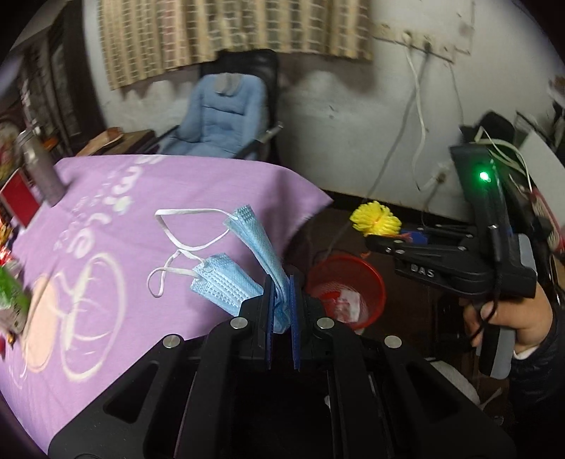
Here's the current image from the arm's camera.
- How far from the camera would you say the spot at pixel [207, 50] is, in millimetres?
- About 627 mm from the camera.
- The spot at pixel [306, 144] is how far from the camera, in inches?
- 40.6 in, roughly.
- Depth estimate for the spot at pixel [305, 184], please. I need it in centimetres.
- It's roughly 30.4 cm from the lens.
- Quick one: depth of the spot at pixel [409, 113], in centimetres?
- Roughly 73.2 cm from the viewpoint.
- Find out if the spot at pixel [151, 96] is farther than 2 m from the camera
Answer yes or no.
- No.
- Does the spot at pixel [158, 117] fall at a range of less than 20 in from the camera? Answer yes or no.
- No.
